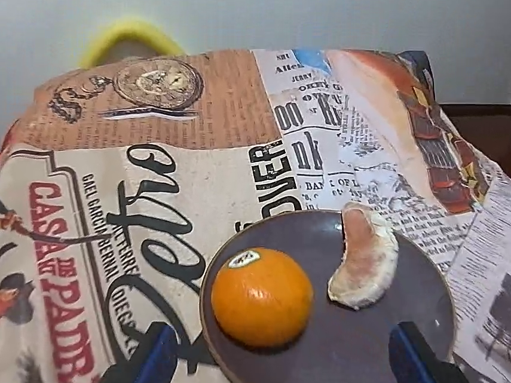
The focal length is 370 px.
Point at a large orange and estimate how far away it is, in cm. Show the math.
Pixel: (262, 296)
Edge pixels: (211, 288), (311, 308)
Size in the image = sqrt((311 - 211)^2 + (308 - 288)^2) = 102 px
True size: about 6.6 cm
Distance from the camera = focal length * true size / size in the image = 370 * 6.6 / 102 = 23.9 cm
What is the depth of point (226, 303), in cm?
22.6
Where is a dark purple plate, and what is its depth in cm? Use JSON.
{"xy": [332, 376], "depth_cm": 23.7}
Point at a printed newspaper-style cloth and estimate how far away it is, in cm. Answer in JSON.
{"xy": [132, 166], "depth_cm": 37.1}
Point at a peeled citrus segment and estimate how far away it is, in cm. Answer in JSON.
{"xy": [361, 279], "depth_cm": 27.9}
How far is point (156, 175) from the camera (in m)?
0.37
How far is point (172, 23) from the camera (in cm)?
104.5
